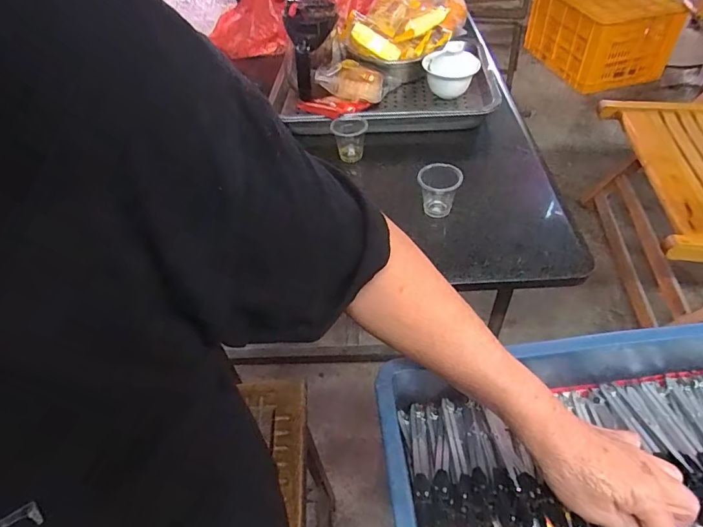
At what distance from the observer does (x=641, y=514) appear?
29.3cm

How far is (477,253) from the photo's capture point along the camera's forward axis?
1.693ft

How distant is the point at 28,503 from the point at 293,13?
0.63 m

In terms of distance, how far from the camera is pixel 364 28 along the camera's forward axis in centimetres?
68.6

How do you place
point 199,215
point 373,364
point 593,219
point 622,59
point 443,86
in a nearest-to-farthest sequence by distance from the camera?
point 199,215 → point 443,86 → point 373,364 → point 593,219 → point 622,59

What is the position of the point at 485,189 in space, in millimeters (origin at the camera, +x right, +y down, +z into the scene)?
(173, -96, 574)

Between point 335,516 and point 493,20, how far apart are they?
1.62 metres

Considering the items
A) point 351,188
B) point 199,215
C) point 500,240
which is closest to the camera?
point 199,215

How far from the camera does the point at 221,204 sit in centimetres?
18.8

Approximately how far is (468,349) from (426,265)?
2.61 inches

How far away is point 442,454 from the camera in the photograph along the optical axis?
1.256ft

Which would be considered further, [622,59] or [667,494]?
[622,59]

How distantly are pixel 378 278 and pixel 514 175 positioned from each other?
361mm

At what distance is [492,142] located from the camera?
0.66m

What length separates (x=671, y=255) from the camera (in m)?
0.74

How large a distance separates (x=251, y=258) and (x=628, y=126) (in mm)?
1048

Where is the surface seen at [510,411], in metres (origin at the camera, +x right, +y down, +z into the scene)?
(0.112, 0.105, 0.315)

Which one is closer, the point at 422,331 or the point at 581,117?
the point at 422,331

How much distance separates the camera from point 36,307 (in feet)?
0.62

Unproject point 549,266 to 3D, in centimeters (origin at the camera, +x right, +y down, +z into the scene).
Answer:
(21.8, 0.3, 48.9)

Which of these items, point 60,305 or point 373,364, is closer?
point 60,305

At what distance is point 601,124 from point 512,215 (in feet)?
3.84

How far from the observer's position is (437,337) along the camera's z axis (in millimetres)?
311
